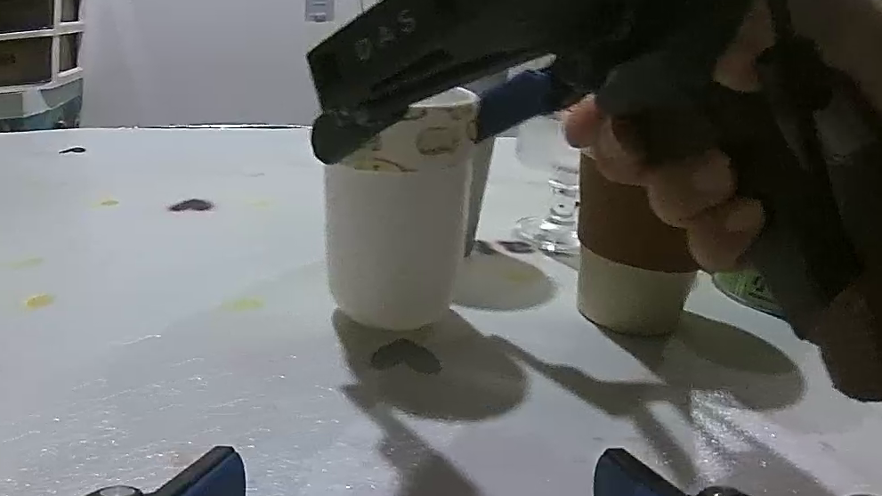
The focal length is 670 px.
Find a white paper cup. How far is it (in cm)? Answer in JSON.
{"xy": [397, 224], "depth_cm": 26.9}
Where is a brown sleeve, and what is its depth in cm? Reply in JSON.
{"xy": [625, 225], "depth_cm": 29.3}
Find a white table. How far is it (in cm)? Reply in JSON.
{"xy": [66, 367], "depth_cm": 24.6}
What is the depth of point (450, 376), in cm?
27.1
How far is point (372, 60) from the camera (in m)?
0.161
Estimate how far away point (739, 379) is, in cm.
28.5
